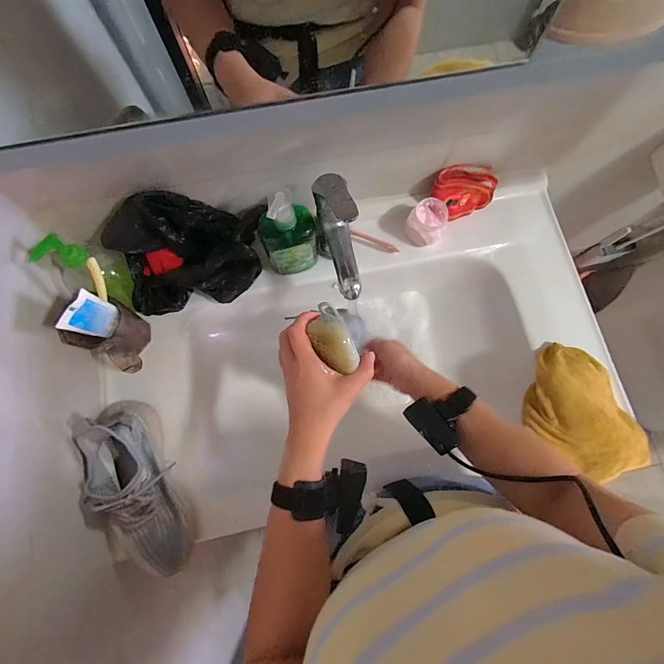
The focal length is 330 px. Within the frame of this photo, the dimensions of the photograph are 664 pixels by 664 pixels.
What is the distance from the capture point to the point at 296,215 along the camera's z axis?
467mm

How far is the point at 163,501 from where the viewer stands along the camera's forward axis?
464mm

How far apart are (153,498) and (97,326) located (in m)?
0.243

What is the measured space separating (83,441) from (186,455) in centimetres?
13.6

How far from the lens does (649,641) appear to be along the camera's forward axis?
164 mm

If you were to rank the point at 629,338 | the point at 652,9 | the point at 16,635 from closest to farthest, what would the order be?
the point at 652,9
the point at 16,635
the point at 629,338

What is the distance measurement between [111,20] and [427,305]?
1.037 meters

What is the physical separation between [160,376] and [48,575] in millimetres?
268

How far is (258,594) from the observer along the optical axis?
0.313 meters

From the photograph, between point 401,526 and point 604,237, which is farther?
point 604,237

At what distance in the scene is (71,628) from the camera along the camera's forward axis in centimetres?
39.1

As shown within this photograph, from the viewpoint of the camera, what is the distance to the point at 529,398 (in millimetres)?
518

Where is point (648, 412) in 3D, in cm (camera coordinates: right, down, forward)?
(114.9, 29.4, 120.9)

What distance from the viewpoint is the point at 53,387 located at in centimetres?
42.7

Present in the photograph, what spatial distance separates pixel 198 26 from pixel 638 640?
2.691 ft

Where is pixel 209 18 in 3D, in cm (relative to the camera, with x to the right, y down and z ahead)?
(-19.0, -48.7, 51.7)

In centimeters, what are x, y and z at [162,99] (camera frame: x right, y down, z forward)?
(-50.3, -69.1, 99.0)

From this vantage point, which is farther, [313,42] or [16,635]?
[313,42]

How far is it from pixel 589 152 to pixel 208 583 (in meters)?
1.117

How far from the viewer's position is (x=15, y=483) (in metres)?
0.349

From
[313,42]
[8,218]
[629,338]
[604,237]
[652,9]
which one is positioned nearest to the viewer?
[652,9]

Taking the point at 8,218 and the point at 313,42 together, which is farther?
the point at 313,42

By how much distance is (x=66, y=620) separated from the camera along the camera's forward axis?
1.270ft
